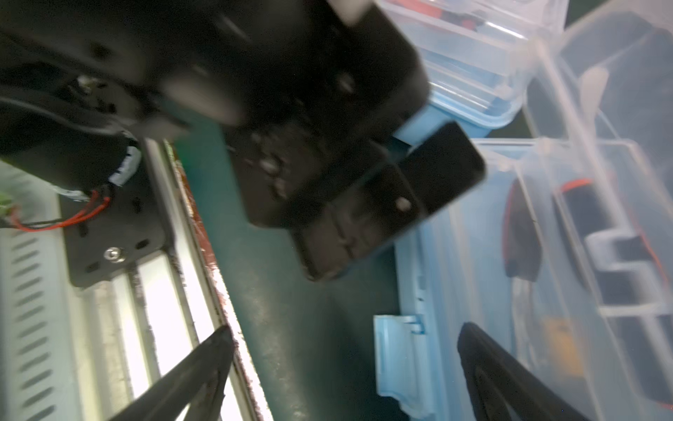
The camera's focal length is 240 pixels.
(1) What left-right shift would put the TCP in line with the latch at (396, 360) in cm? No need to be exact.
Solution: 4 cm to the right to line up with the latch at (396, 360).
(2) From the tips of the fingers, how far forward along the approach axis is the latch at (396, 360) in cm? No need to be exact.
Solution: Something like 5 cm.
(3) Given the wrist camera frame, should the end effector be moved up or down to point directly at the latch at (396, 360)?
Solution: Move down in the image.
